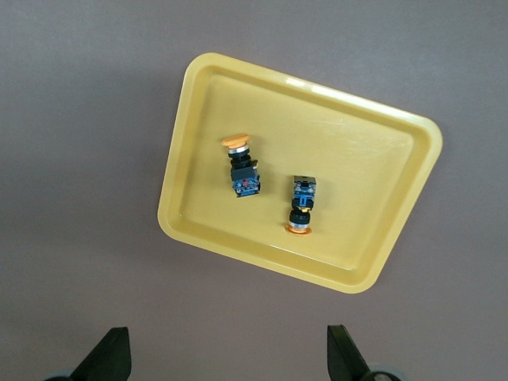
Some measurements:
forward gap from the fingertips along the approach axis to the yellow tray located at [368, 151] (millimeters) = 297
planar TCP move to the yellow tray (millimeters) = 172 to the right, 103 up
